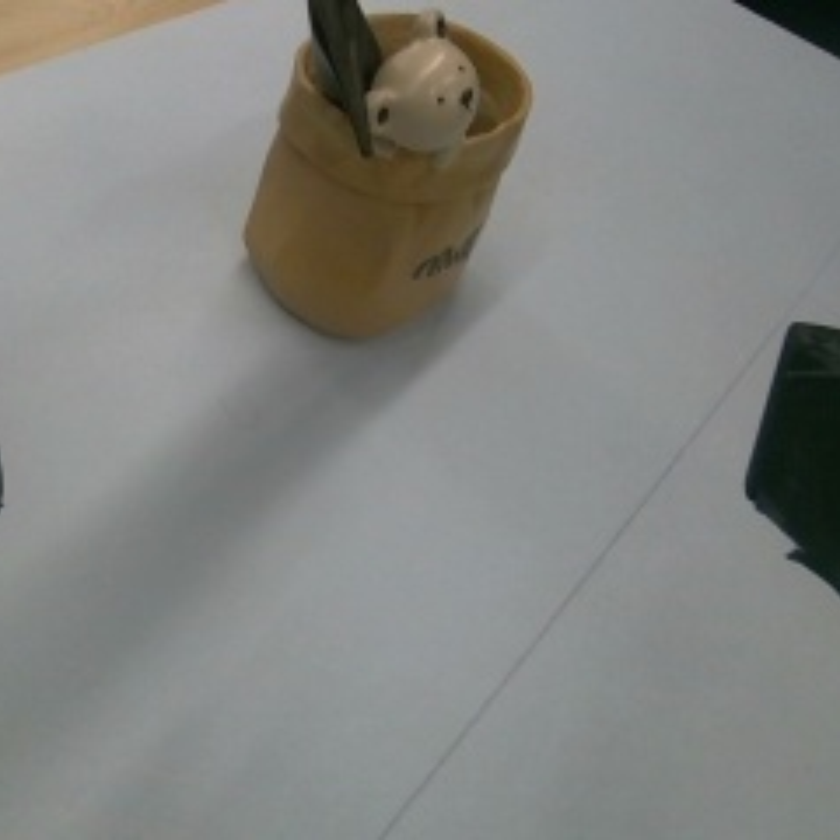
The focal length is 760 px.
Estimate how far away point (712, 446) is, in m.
0.269
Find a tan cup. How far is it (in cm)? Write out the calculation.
Position in the image: (365, 222)
Endpoints: (273, 144), (488, 208)
Size in pixels = sqrt((488 - 273)^2 + (208 - 144)^2) = 224 px
True size: about 7.0 cm
Distance from the camera = focal length * true size / size in pixels = 760 * 7.0 / 224 = 23.8 cm
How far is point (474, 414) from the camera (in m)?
0.258
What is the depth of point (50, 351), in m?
0.241
